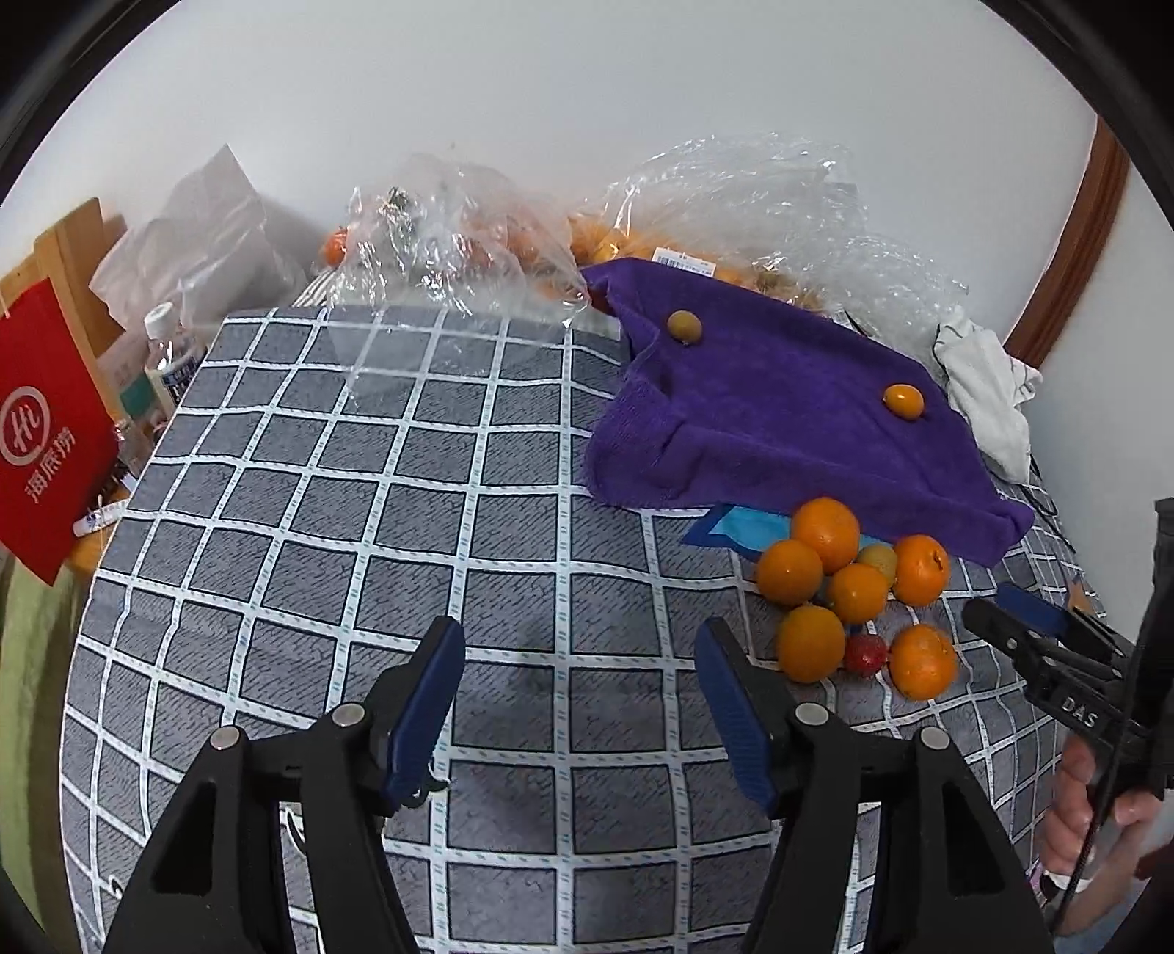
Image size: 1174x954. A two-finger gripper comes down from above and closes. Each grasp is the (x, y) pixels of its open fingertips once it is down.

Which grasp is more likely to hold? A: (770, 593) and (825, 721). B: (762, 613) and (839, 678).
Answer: B

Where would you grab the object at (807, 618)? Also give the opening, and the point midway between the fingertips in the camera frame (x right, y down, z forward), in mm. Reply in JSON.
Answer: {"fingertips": [[758, 625], [837, 680]], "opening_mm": 49, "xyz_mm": [98, 64, 177]}

